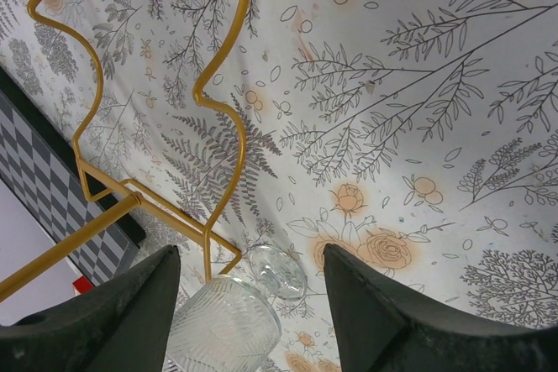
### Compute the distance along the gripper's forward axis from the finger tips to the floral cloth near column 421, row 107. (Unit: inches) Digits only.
2.2

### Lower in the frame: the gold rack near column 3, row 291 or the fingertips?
The gold rack near column 3, row 291.

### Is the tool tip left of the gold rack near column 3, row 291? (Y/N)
N.

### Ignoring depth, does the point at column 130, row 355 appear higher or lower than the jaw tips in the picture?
Lower.

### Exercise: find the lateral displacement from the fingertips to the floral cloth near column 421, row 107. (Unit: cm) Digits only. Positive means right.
7.6

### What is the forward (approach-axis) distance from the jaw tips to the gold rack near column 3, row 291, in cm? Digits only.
1.7

